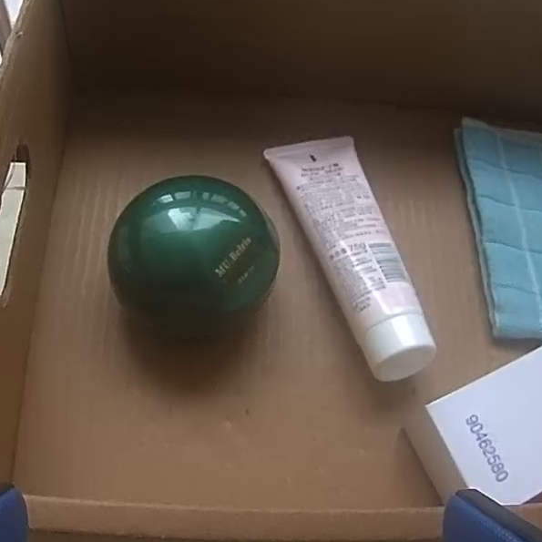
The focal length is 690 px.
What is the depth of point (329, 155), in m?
0.370
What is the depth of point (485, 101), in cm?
37.7
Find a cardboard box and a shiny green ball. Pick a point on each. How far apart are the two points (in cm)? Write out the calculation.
Cardboard box: pixel (154, 56), depth ≈ 36.0 cm
Shiny green ball: pixel (189, 250), depth ≈ 29.5 cm
Gap across the image ≈ 12.3 cm
Depth gap = 36.0 − 29.5 = 6.5 cm
Distance = √(gap across the image² + depth gap²) = √(12.3² + 6.5²) = 13.9 cm
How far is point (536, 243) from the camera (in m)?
0.357
